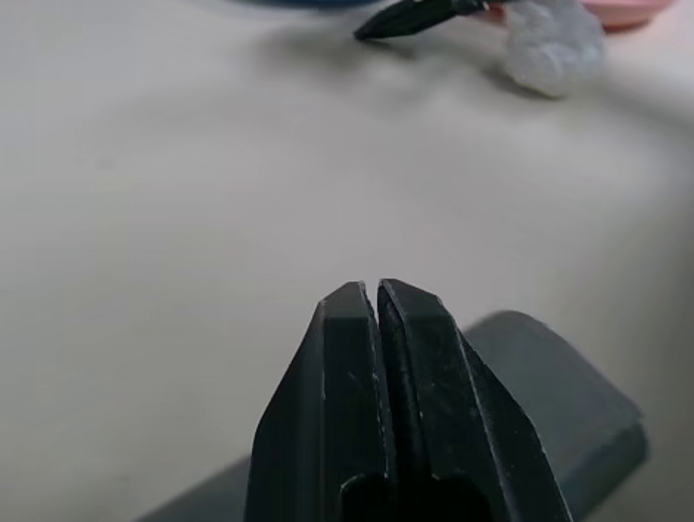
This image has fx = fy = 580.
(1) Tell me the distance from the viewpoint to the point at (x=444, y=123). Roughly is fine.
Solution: 13 in.
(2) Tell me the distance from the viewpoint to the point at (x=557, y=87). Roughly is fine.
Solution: 13 in.
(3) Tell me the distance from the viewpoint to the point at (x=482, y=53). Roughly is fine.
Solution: 15 in.
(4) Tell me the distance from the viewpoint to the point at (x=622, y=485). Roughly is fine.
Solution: 7 in.
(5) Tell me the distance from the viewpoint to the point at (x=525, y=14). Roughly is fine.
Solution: 13 in.
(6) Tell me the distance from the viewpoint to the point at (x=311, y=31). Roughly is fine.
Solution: 15 in.
